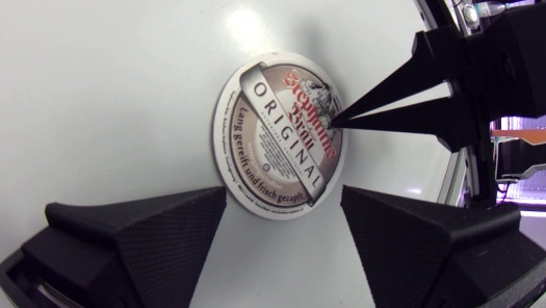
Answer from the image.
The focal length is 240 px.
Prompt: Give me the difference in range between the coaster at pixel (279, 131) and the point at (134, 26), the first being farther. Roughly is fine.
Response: 0.05 m.

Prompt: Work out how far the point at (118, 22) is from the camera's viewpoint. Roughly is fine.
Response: 0.08 m.

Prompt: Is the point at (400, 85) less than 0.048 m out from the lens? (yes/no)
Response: No.

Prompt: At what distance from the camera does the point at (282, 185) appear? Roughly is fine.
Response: 0.14 m.

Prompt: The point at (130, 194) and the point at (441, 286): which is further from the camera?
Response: The point at (130, 194).

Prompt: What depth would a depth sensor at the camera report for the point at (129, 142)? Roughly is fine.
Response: 0.09 m.

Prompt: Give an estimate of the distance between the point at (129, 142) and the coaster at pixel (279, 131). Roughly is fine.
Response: 0.08 m.

